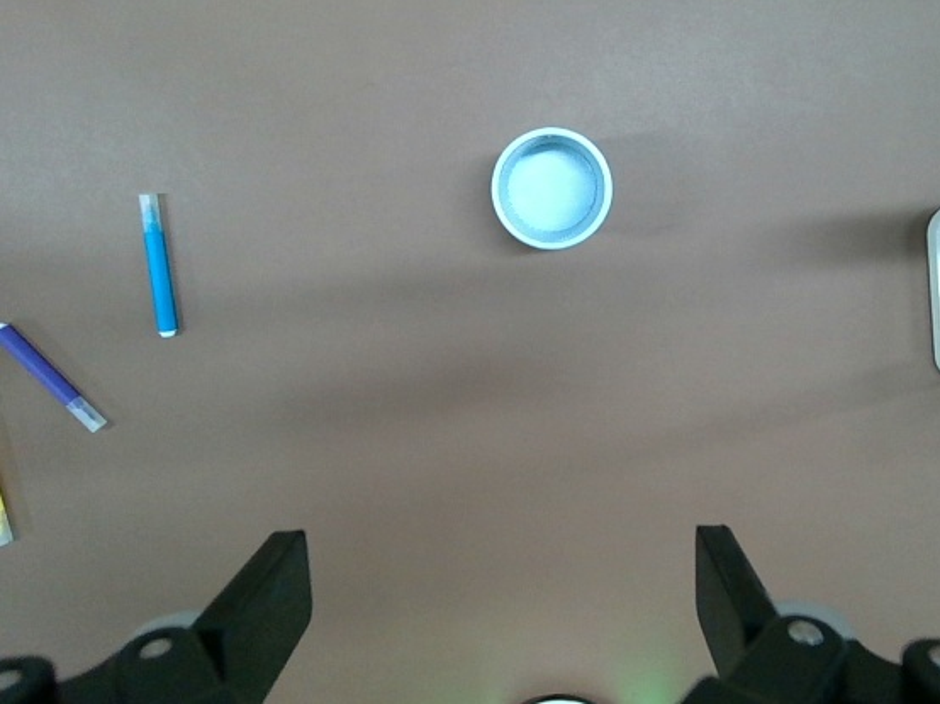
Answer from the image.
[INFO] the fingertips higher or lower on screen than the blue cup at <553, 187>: Lower
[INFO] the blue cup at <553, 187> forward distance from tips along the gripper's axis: 41.3 cm
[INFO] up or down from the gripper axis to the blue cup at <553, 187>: Up
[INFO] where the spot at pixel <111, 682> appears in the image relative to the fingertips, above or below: Below
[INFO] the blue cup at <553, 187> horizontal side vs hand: Right
